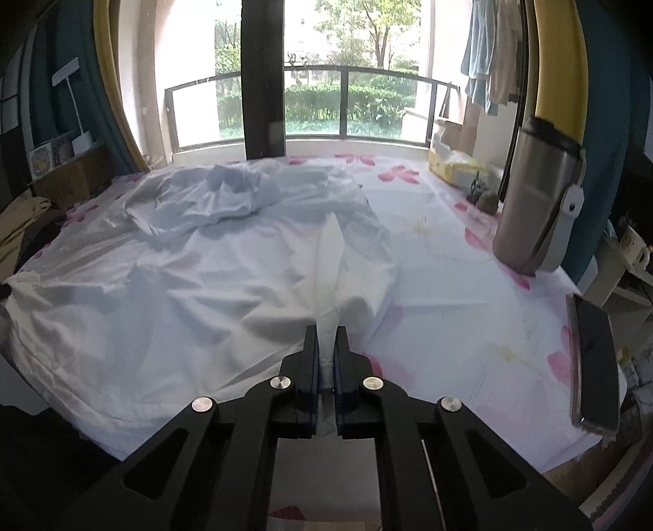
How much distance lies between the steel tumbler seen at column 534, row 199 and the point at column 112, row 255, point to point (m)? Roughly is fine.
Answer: 0.51 meters
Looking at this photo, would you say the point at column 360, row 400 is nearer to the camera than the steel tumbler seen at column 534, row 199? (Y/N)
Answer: Y
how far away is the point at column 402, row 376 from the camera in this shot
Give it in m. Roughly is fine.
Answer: 0.15 meters
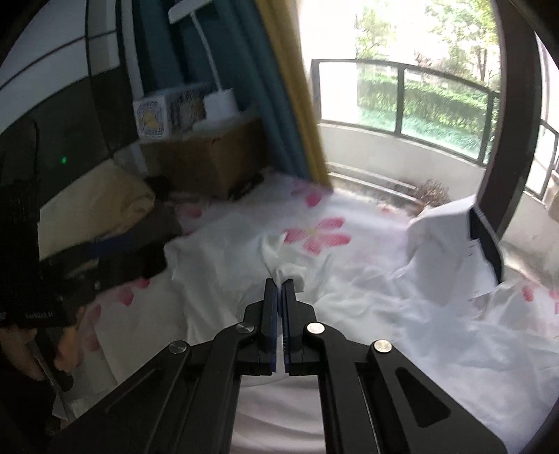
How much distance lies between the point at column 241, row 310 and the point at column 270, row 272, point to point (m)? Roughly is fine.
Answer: 0.06 meters
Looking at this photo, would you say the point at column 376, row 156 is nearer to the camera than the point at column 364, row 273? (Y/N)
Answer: N
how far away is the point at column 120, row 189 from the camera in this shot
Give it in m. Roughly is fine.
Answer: 0.28 meters
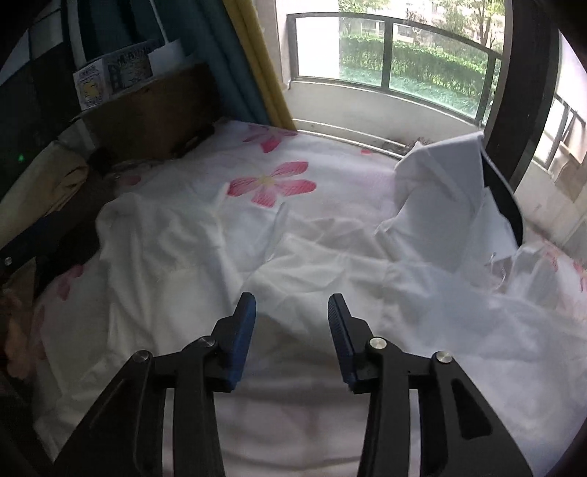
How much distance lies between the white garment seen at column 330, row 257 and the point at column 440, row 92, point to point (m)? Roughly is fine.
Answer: 1.73 meters
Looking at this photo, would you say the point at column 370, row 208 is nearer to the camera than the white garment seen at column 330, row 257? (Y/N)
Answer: N
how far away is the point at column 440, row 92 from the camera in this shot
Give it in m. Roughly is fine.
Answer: 1.07 meters
